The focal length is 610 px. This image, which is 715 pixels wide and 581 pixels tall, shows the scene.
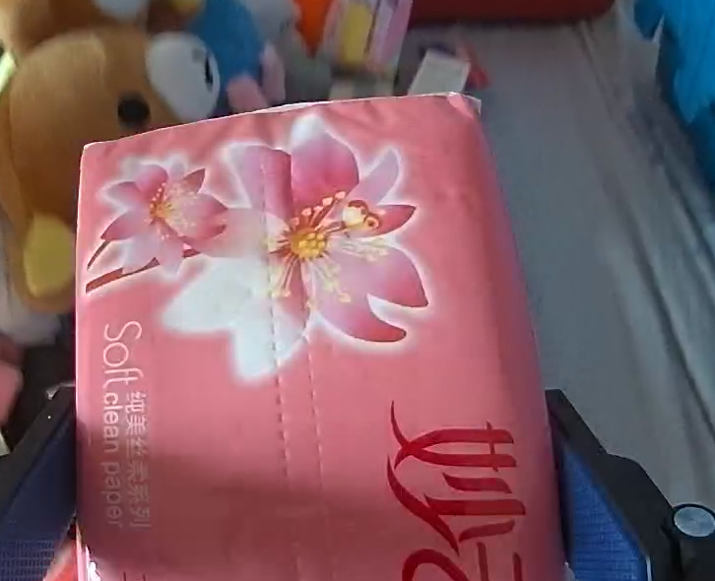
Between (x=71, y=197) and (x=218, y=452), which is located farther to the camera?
(x=71, y=197)

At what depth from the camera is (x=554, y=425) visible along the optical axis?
0.328 feet

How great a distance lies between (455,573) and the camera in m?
0.09

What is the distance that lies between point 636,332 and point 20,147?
349 mm

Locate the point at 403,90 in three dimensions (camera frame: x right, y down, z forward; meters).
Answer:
(0.033, -0.137, 0.400)

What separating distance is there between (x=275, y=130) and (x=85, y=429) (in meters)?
0.06

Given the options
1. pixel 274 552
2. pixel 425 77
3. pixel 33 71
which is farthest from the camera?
pixel 425 77

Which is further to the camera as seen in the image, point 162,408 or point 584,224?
point 584,224

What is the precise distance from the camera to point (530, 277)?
0.39m

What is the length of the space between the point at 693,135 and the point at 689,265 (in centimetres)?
10.1

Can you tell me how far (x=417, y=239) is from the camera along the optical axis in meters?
0.10

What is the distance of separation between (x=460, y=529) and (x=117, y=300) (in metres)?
0.07

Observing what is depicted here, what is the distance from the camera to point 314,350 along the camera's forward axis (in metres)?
0.10

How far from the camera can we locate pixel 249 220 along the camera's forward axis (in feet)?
0.34

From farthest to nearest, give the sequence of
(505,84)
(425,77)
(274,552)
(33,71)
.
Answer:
(505,84), (425,77), (33,71), (274,552)

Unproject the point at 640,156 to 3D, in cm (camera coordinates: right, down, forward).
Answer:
(23.3, -10.4, 44.9)

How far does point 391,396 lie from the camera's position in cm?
9.4

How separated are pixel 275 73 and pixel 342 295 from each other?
0.29 meters

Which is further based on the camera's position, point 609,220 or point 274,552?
point 609,220

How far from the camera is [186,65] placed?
0.23 m

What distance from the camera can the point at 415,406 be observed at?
94mm

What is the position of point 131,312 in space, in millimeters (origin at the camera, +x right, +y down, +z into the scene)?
(-38, 4, 99)

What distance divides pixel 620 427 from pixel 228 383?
0.948 feet
